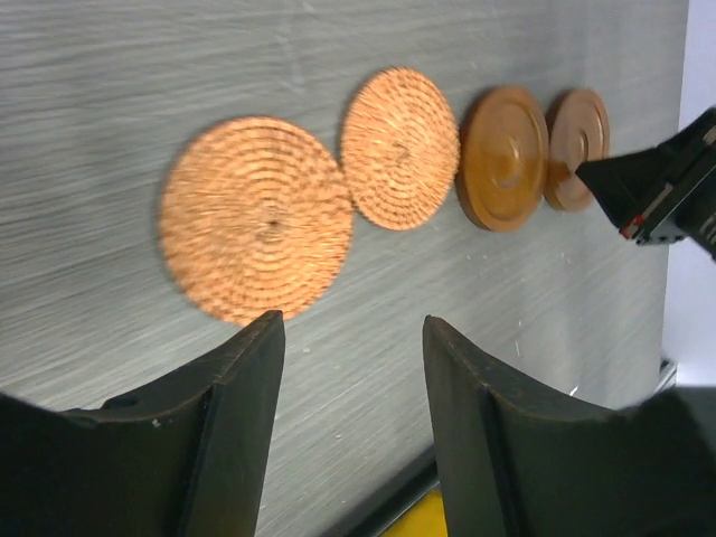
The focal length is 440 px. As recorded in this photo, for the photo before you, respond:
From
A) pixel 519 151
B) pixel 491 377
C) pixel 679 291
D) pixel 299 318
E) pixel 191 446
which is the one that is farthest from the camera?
pixel 679 291

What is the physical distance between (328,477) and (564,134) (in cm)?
33.6

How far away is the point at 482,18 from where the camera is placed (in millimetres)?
305

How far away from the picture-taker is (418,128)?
278 millimetres

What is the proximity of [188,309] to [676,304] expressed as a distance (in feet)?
2.447

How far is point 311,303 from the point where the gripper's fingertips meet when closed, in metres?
0.104

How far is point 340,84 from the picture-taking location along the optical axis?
0.244 meters

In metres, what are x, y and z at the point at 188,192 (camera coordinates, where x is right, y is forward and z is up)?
(-0.077, 0.199, 0.035)

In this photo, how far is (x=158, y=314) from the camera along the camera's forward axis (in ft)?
0.669

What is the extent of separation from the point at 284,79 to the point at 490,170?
0.174 meters

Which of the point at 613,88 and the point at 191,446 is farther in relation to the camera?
the point at 613,88

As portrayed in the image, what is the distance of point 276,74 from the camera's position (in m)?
0.220

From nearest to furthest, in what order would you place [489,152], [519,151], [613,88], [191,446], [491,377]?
[191,446], [491,377], [489,152], [519,151], [613,88]

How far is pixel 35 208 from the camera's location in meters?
0.169

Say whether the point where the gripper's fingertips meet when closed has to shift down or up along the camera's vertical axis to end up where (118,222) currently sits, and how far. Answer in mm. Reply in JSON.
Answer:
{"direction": "up", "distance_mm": 38}

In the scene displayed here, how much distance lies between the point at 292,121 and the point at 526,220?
0.224 m

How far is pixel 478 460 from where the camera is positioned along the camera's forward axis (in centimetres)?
7.8

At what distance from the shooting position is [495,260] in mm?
363

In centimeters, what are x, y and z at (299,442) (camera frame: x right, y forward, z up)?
(-3.6, 26.9, -10.6)

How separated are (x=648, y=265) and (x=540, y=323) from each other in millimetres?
268

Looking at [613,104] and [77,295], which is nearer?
[77,295]

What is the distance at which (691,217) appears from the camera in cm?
29.6

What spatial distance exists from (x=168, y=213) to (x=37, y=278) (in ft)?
0.185

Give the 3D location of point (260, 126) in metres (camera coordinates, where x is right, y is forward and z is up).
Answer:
(-0.048, 0.215, 0.070)

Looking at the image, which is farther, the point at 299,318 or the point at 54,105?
the point at 299,318

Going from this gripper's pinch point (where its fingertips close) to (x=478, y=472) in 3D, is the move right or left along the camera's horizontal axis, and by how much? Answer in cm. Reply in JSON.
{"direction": "right", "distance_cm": 2.4}

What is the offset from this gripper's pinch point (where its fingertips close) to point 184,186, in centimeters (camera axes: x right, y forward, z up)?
(-7.7, 4.8, 5.5)
